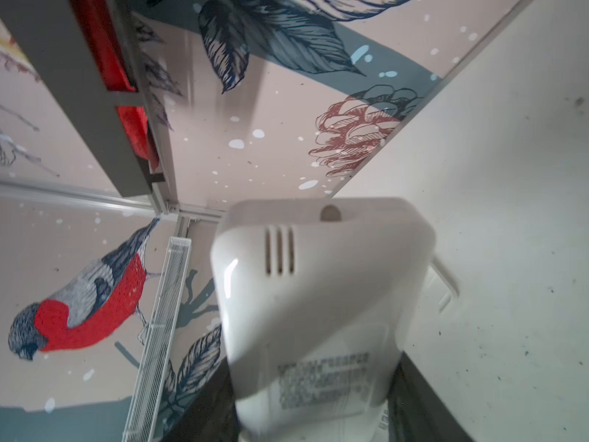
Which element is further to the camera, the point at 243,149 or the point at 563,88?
the point at 243,149

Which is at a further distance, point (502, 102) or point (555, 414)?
point (502, 102)

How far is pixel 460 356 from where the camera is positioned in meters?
0.24

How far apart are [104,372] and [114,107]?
2.258ft

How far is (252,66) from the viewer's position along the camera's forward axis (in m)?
0.37

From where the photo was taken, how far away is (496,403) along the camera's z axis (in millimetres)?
201

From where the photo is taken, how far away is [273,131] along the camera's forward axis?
0.49 metres

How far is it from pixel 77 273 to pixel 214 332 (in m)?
0.38

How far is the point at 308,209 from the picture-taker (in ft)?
0.19

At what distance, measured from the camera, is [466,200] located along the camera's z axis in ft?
0.83

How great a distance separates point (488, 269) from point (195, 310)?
735mm

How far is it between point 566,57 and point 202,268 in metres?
0.83

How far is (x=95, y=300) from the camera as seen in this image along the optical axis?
694mm

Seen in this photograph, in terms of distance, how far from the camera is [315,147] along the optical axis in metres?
0.51

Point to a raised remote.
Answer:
(320,286)

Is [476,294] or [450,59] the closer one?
[476,294]

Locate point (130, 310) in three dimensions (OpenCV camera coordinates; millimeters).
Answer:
(-433, 222, 708)

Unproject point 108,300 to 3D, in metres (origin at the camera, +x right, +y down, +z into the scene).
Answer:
(-0.483, 0.193, 0.701)
